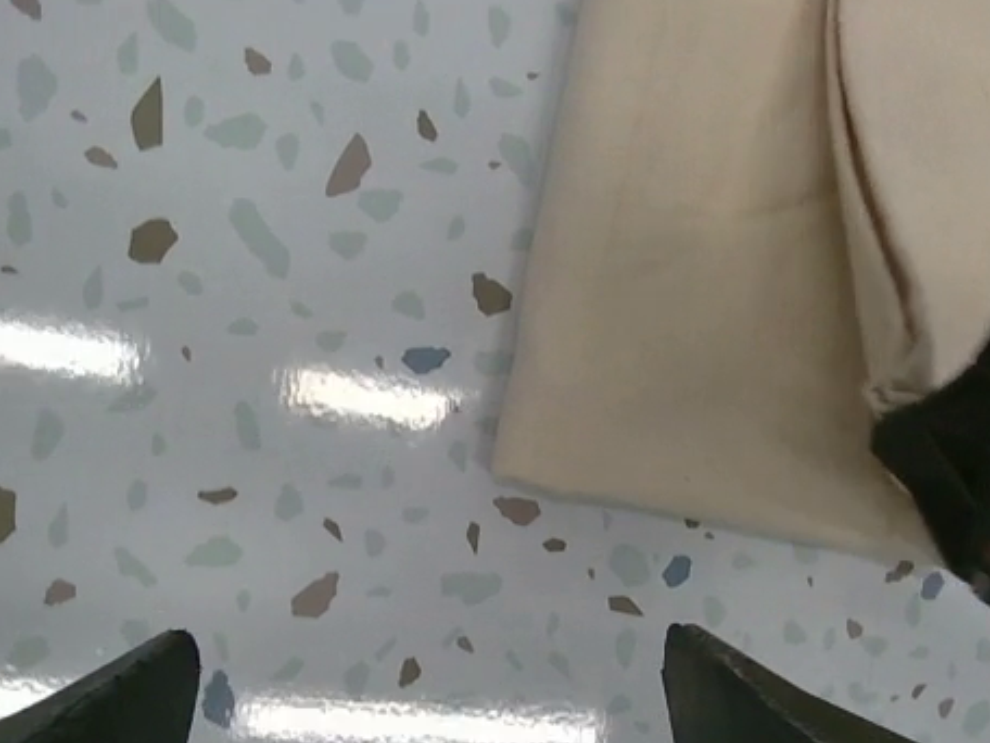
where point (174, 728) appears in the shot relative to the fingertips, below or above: below
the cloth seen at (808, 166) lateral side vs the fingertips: right
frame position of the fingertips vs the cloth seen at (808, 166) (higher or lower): lower
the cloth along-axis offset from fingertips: 25.3 cm
